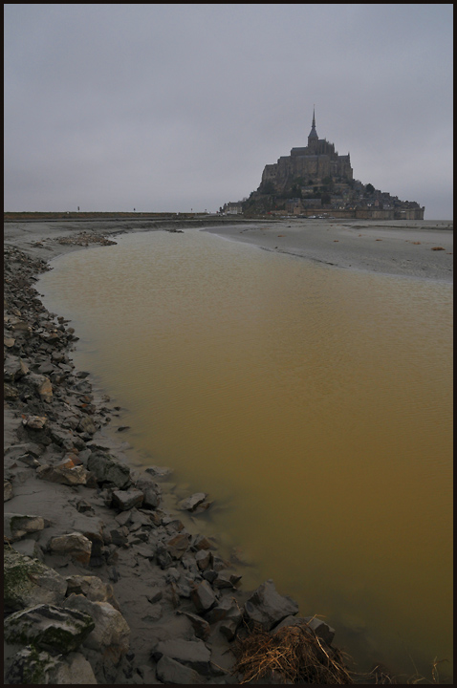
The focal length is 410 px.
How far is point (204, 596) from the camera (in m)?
3.145
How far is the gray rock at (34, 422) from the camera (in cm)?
491.8
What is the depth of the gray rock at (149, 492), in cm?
446.1
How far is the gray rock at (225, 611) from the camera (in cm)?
307.0
